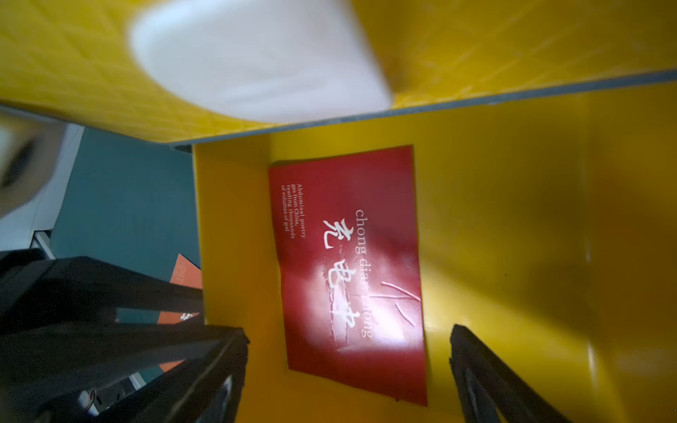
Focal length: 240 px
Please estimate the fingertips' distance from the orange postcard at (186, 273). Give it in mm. 315mm away.
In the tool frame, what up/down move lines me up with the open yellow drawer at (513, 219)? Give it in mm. Shift 31mm up.
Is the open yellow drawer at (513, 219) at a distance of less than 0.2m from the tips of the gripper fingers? yes
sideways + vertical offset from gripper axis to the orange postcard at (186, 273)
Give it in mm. Shift 215mm left and 130mm down.
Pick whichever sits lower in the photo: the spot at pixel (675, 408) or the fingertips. The spot at pixel (675, 408) is lower in the photo.
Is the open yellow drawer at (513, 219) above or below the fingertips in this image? In the image, the open yellow drawer at (513, 219) is above the fingertips.
